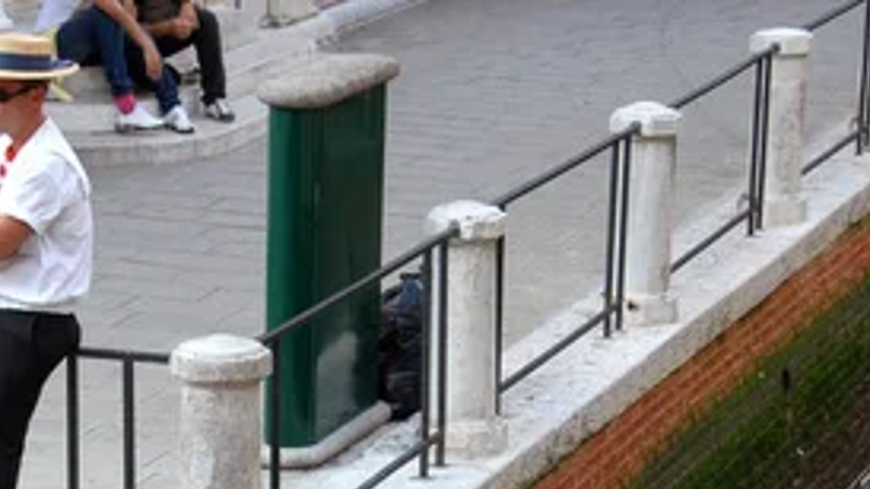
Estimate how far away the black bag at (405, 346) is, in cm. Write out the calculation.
Opposite edges: (406, 272), (397, 420)
Real size ~ 40.2 cm
Size in the image = sqrt((406 - 397)**2 + (420 - 272)**2) = 148 px
Focal length ~ 2930 px
Distance = focal length * real size / size in the image = 2930 * 40.2 / 148 = 795.9 cm
